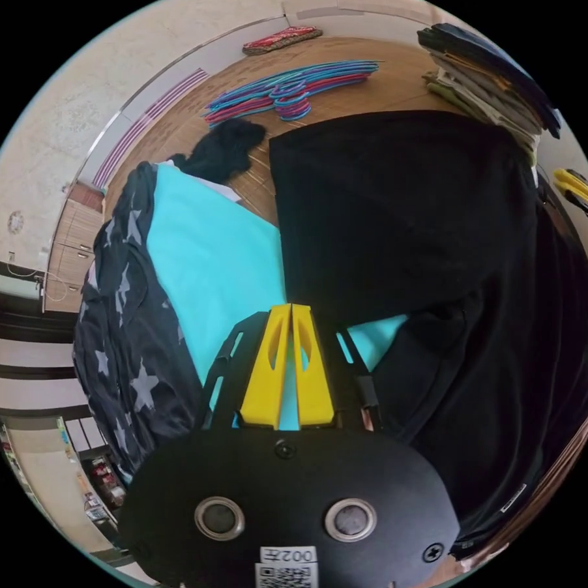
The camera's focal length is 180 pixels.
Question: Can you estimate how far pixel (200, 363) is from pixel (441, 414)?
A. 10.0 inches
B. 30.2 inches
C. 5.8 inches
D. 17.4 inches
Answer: A

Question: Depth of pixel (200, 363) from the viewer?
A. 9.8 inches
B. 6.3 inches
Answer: B

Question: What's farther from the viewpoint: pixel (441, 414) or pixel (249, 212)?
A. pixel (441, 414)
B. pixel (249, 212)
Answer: B

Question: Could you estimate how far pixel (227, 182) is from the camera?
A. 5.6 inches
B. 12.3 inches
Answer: B

